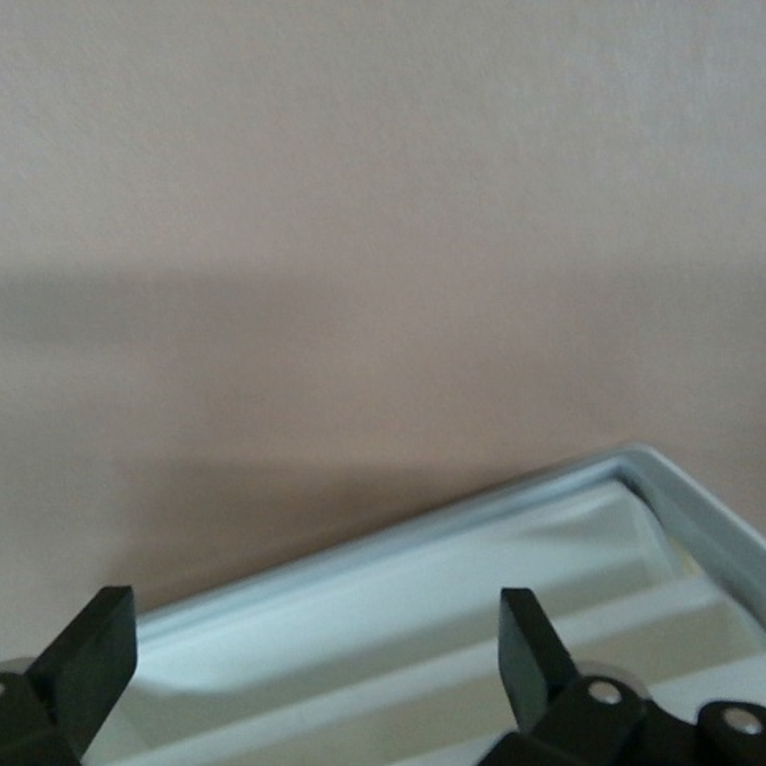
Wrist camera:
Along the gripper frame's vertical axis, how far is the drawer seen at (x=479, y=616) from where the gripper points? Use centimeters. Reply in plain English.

You'd move 4.7 cm down.

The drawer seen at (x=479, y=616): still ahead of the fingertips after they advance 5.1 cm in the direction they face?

yes

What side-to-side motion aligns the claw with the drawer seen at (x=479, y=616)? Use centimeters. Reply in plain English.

6.5 cm to the right, approximately.

